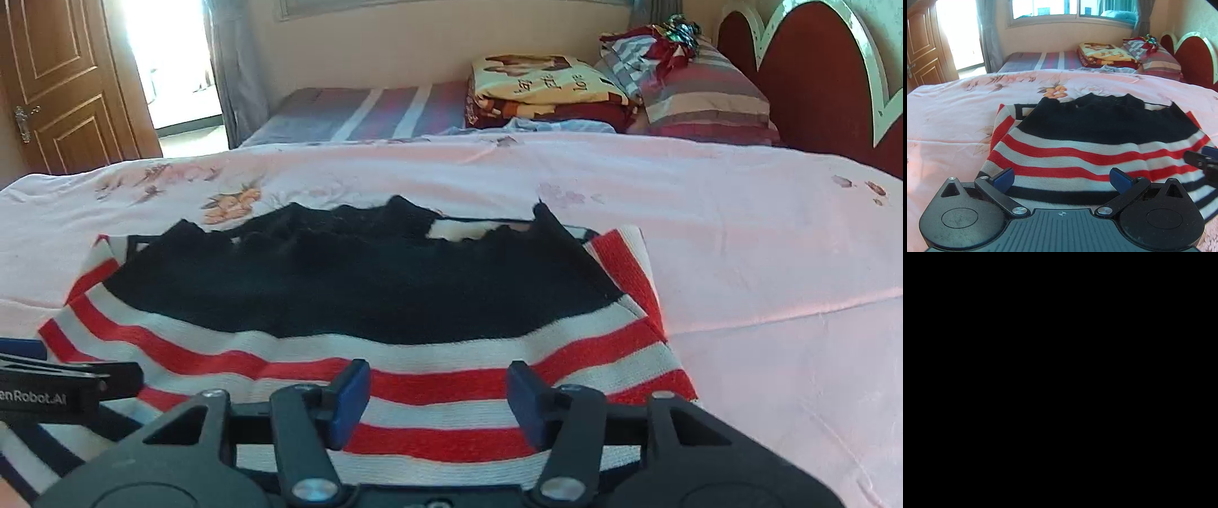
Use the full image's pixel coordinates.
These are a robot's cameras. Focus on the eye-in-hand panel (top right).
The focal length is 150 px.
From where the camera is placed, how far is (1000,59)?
5.067 ft

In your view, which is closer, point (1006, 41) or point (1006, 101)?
point (1006, 101)

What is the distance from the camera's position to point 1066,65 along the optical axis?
1189 millimetres

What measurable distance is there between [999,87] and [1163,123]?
414 millimetres

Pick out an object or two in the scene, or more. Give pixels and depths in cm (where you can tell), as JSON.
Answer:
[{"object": "folded patterned blanket", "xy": [1101, 54], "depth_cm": 110.8}, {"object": "red headboard", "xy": [1192, 58]}, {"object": "wooden door", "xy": [922, 48]}, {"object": "pink floral bedspread", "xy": [955, 116], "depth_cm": 28.6}, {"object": "small knitted sweater", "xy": [1101, 126], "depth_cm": 23.5}]

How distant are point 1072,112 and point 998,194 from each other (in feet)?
0.707

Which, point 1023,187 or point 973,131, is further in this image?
point 973,131

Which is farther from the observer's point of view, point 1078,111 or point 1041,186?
point 1078,111

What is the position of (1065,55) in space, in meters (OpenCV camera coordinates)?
(0.029, -0.857, 1.423)

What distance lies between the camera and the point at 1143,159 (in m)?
0.179

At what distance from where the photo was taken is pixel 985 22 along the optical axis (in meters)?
1.134

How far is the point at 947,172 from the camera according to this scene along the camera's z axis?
0.187 metres

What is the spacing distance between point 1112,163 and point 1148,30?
1.992 metres

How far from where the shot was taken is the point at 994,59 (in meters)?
1.489

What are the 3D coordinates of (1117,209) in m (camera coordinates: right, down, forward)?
(0.027, 0.038, 0.062)

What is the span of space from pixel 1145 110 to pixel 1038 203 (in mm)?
276

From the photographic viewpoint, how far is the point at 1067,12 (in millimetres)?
1360

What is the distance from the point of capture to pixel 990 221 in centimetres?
4.9
